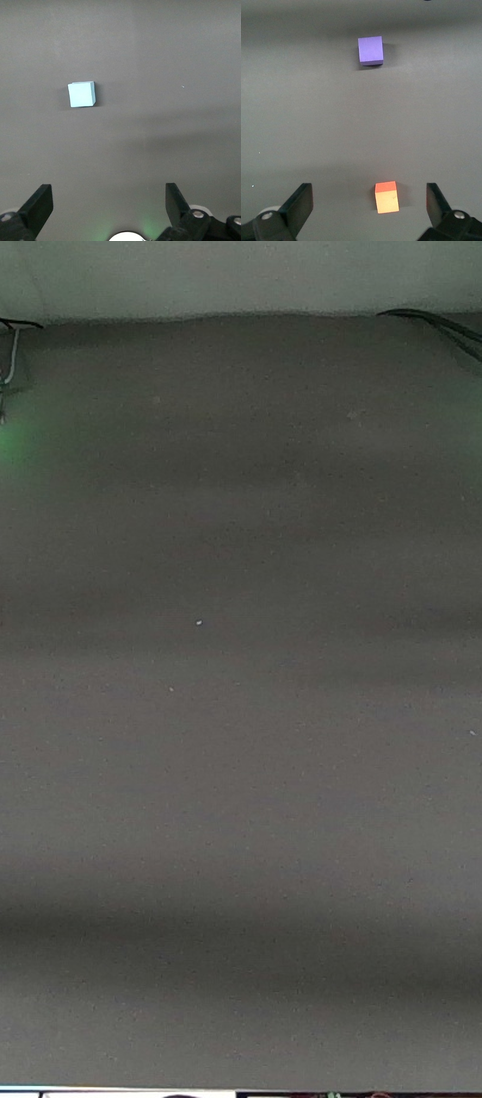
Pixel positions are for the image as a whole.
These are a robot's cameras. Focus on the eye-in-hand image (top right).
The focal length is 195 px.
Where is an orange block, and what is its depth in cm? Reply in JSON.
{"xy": [387, 197], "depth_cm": 54.4}
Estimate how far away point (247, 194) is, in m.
0.610
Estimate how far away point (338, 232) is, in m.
0.619
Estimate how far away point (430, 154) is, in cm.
58.7
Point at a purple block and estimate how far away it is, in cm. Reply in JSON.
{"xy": [370, 50], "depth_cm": 50.4}
